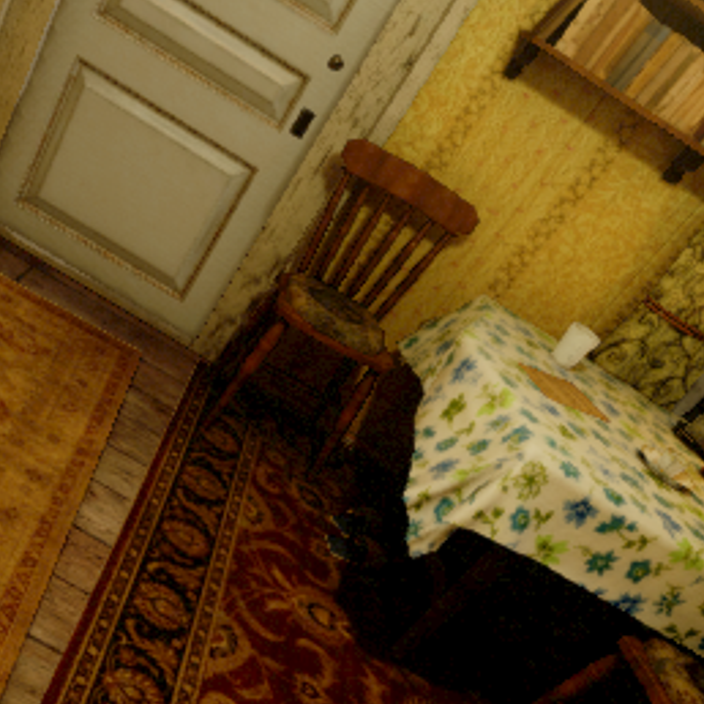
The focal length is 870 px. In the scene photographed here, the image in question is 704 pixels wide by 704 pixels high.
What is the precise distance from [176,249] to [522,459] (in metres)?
1.90

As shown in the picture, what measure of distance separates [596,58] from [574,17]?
14 cm

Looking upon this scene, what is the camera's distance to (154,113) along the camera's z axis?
355 cm

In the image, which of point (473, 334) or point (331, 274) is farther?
point (331, 274)

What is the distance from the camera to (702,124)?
329 centimetres

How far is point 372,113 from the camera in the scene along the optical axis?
3499mm

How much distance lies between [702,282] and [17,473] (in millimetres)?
2520

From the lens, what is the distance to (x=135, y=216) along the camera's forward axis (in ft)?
12.1

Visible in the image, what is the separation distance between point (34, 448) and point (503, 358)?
150cm

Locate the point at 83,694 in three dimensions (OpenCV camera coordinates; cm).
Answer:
(-63, 81, 189)

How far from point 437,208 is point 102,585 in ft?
6.32

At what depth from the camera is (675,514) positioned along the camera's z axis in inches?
104

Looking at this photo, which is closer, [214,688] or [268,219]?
[214,688]

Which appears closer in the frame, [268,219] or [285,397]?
[268,219]

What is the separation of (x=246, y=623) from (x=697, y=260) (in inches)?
82.8

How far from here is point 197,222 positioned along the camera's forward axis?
3684mm

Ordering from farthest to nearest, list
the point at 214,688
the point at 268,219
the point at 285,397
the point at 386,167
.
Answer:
the point at 285,397
the point at 268,219
the point at 386,167
the point at 214,688

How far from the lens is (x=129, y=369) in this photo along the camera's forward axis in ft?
10.9

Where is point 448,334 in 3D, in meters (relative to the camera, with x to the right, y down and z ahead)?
(0.31, -0.04, 3.37)

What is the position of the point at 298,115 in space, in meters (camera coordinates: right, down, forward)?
(-0.24, -0.86, 3.53)

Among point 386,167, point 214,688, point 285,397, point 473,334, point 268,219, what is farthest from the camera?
point 285,397

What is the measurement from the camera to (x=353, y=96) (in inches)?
137

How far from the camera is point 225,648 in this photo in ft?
7.68
